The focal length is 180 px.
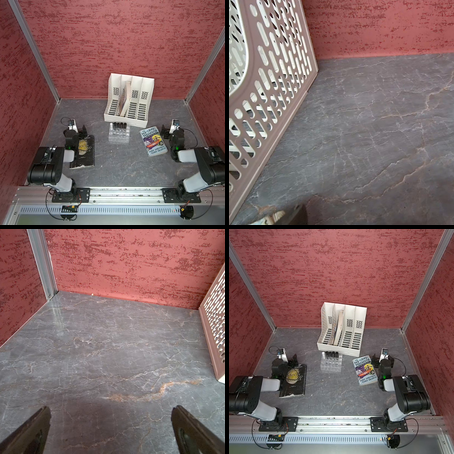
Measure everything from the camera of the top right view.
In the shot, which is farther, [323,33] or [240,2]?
[323,33]

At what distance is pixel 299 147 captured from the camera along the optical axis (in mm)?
262

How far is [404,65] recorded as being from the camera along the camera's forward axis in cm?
37.2

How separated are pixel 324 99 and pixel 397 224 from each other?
0.698 ft

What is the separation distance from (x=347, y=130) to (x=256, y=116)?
106 millimetres

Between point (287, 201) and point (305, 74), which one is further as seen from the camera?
point (305, 74)

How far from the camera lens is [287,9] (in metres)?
0.276

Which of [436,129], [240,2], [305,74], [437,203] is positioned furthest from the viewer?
[305,74]

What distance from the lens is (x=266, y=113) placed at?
24.9 centimetres

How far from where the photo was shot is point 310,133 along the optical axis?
0.276m

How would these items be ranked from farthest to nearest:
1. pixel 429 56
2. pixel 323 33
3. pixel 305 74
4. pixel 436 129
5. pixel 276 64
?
1. pixel 323 33
2. pixel 429 56
3. pixel 305 74
4. pixel 276 64
5. pixel 436 129

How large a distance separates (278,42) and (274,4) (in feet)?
0.133

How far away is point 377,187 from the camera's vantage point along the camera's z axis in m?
0.202

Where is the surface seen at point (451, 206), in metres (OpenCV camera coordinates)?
(0.113, 0.091, 0.169)

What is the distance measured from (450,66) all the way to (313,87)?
27.6cm

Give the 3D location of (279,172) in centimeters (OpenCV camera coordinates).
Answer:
(-6.6, 6.5, 23.9)

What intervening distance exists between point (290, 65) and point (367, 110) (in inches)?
4.91

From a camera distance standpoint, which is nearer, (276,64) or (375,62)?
(276,64)

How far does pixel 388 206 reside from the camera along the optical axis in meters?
0.185

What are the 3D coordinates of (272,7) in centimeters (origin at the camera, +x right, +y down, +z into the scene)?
(-7.7, -11.6, 24.5)

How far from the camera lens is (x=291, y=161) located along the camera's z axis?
24.8cm

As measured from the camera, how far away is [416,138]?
0.237m

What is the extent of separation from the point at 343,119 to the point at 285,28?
137 mm
